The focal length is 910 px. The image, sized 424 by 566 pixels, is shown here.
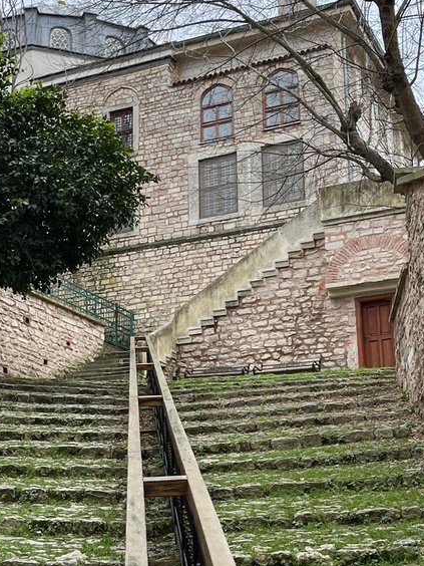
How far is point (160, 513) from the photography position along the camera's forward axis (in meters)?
5.51

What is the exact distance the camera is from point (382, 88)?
36.7 feet

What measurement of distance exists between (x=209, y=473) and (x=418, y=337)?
8.08 ft

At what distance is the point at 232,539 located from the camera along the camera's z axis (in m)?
4.99

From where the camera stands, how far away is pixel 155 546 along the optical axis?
495cm

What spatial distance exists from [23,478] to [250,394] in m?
3.61

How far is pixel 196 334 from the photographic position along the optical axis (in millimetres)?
15070

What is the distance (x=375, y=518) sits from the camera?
531 cm

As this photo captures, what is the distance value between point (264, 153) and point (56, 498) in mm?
14851

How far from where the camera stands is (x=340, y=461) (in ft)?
21.8

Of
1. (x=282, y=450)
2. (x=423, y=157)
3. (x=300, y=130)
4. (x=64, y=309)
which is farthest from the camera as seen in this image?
(x=300, y=130)

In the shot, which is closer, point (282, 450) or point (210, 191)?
point (282, 450)

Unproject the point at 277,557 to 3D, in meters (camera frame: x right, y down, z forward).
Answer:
(0.33, 1.40, 4.59)

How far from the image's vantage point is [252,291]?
15.1 m

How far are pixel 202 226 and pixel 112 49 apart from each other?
8499 millimetres

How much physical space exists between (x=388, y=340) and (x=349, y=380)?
188 inches

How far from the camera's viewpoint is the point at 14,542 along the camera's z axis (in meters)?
5.05

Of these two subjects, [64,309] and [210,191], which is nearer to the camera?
[64,309]

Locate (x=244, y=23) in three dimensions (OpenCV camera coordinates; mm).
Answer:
(404, -3308, 11872)

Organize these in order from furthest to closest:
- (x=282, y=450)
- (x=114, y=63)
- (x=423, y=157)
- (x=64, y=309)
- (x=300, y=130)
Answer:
(x=114, y=63), (x=300, y=130), (x=64, y=309), (x=423, y=157), (x=282, y=450)

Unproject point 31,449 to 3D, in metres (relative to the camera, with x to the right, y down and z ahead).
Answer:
(-1.49, 1.37, 7.40)

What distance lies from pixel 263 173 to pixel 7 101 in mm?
8930

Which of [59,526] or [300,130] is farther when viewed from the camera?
[300,130]
